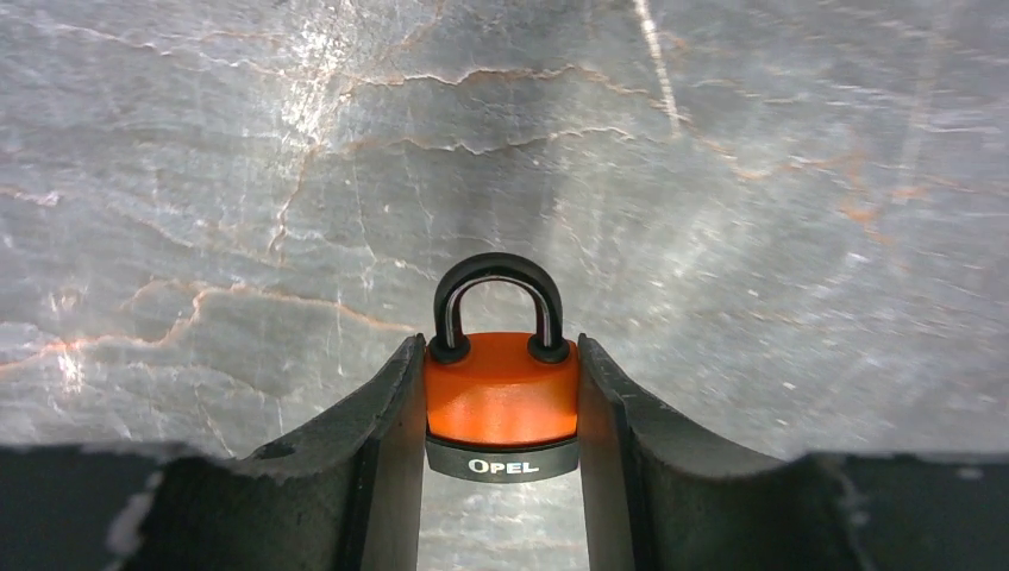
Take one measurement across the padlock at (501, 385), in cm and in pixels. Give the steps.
Actual size ≈ 6.5 cm
Opposite edges: (501, 252), (501, 482)
Size in pixels = 482 − 252 = 230 px
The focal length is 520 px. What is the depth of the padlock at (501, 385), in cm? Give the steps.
Depth = focal length × actual size / size in pixels = 520 × 6.5 / 230 = 14.7 cm
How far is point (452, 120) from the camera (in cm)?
15.5
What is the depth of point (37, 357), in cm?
19.8
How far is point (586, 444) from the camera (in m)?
0.126
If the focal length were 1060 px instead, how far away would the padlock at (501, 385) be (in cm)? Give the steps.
Depth = focal length × actual size / size in pixels = 1060 × 6.5 / 230 = 30.0 cm
